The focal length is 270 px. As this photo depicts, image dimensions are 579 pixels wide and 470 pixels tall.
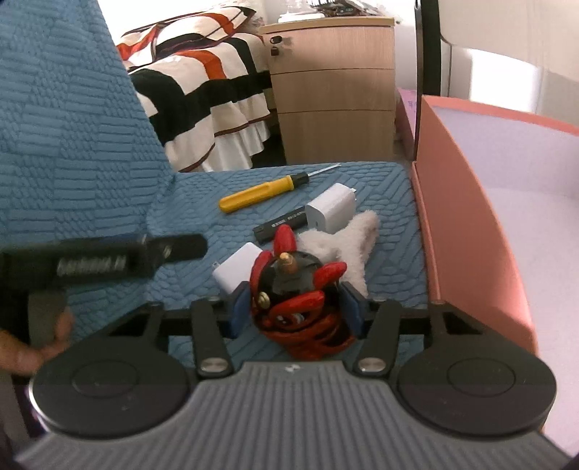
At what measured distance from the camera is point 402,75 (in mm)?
1021

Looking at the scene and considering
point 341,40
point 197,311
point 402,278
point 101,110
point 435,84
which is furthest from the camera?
point 341,40

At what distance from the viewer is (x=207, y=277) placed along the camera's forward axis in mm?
264

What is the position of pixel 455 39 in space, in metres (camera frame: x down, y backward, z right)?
(-0.208, -0.205, 0.180)

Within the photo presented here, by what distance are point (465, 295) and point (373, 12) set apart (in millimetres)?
967

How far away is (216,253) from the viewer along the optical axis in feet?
0.94

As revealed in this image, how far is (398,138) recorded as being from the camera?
3.537 ft

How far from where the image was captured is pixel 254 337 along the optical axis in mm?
209

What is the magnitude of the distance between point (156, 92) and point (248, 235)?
1.233 feet

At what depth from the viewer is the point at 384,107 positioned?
79.4 centimetres

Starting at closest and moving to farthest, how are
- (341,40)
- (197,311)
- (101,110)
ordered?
(197,311), (101,110), (341,40)

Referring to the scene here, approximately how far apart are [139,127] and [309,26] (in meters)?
0.60

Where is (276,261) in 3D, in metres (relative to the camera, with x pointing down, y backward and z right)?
(0.019, -0.143, -0.010)

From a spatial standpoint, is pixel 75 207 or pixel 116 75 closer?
pixel 75 207

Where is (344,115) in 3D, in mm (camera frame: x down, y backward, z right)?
(-370, -843, 168)

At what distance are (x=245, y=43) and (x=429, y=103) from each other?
768mm

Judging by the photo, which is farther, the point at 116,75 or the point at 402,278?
the point at 116,75

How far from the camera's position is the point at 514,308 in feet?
0.25

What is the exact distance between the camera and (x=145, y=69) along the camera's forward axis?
0.46 metres

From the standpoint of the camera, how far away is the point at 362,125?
0.86m

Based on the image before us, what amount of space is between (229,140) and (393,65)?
545mm

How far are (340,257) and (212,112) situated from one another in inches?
22.70

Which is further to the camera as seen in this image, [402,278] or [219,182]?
[219,182]
